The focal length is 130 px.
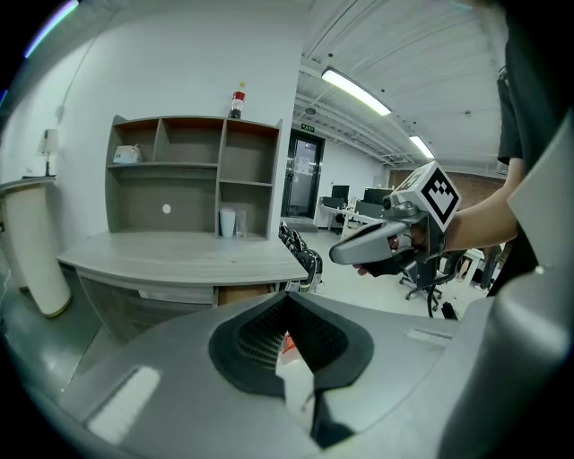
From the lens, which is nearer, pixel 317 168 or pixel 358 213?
pixel 358 213

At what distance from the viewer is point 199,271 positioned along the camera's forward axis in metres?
0.36

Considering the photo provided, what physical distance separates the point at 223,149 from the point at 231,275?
561mm

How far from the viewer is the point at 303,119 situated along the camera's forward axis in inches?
111.75

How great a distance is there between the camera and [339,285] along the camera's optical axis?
4.909 ft

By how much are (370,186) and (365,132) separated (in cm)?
211.5

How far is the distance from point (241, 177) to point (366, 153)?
16.296ft

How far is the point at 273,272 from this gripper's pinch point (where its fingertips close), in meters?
0.33

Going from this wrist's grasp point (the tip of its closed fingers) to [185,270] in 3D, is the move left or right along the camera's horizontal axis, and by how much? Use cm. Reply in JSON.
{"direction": "left", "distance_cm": 31.2}

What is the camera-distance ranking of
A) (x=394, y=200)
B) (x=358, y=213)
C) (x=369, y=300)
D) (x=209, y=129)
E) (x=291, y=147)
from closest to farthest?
(x=394, y=200), (x=209, y=129), (x=369, y=300), (x=358, y=213), (x=291, y=147)

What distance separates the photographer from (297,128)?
3.00 m

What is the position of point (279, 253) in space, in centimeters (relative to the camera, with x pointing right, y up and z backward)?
(-2.8, -11.2, -56.5)

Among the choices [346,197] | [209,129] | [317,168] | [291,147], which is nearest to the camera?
[209,129]

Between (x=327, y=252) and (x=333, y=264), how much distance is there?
435 mm

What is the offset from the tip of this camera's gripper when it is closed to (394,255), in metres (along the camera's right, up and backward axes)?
(0.138, 0.014, -0.043)

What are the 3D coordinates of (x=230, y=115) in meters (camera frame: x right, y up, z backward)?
(-0.267, 0.533, -0.510)

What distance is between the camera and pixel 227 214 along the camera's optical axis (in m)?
0.63

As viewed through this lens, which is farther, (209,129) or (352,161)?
(352,161)

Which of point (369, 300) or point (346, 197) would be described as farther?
point (346, 197)

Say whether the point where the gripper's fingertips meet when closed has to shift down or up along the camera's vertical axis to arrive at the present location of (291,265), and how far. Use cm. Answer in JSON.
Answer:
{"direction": "down", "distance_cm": 8.7}

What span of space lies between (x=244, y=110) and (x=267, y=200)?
517mm

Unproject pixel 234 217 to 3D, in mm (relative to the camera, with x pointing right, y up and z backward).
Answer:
(-263, 48, -666)

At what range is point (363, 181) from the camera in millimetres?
4165

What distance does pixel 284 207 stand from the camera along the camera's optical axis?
3.68 meters

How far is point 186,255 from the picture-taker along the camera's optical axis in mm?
423

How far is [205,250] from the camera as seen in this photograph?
1.593 feet

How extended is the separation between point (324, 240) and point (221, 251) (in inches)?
111.18
